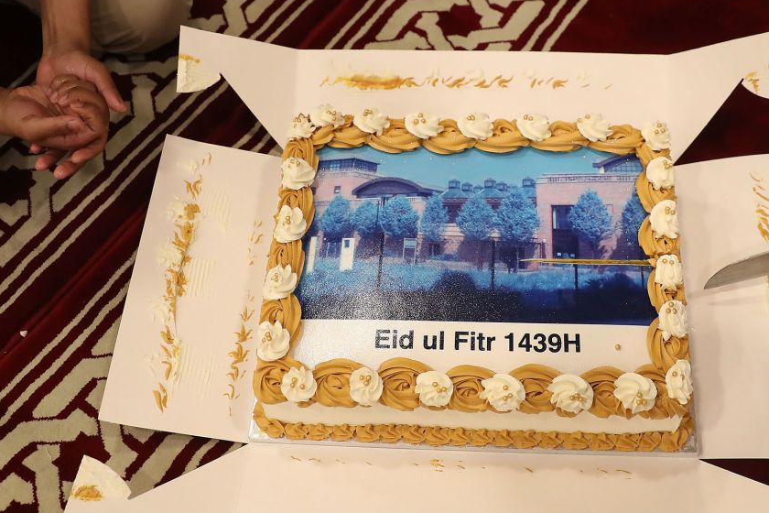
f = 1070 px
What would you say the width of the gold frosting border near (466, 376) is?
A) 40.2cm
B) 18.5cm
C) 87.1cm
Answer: A)
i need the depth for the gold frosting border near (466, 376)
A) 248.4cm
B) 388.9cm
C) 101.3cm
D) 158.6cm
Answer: C)
